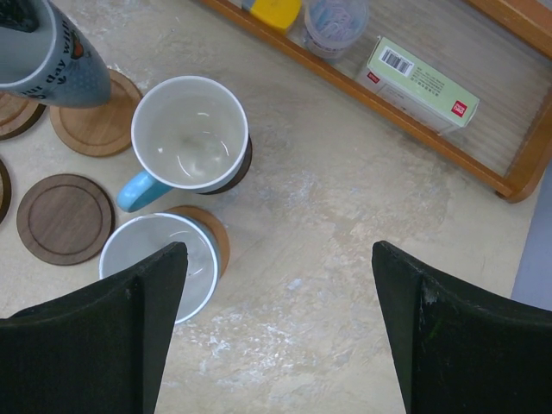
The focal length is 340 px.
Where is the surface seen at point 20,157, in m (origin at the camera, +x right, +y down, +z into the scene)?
(-0.258, -0.053, 0.330)

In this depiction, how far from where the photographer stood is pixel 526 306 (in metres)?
0.078

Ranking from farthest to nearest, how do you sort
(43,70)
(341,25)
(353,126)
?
1. (353,126)
2. (341,25)
3. (43,70)

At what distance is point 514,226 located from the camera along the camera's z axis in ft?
1.285

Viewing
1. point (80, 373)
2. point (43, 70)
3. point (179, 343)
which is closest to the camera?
point (80, 373)

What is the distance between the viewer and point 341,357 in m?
0.365

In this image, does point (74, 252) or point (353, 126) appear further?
point (353, 126)

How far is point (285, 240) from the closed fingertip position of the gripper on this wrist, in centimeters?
21.1

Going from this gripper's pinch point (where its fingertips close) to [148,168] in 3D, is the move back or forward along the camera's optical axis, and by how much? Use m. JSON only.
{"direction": "forward", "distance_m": 0.090}

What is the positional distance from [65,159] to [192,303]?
0.206 meters

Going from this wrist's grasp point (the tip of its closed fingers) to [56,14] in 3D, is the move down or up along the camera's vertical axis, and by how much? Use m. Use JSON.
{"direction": "up", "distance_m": 0.143}

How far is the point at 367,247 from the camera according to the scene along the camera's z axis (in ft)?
1.215

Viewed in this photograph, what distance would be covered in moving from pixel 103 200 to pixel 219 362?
0.202 metres

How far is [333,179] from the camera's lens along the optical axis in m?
0.367

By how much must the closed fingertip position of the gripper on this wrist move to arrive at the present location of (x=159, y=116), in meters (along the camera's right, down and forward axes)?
(-0.095, -0.091, 0.115)

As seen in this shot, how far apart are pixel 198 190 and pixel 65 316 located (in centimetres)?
19.6

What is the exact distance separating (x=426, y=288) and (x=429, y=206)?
31.2cm

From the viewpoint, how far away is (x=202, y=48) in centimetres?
35.3

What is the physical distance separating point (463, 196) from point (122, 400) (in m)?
0.393

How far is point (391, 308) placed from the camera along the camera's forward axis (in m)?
0.125

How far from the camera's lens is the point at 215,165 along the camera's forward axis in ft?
1.109

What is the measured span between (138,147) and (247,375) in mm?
254

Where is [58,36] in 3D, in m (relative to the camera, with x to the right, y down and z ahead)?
(-0.142, -0.111, 0.213)

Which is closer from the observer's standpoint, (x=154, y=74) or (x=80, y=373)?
(x=80, y=373)

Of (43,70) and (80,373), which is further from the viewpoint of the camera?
(43,70)

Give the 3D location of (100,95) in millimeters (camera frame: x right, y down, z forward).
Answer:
(-155, -99, 287)

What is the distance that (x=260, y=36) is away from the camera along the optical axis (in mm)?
336
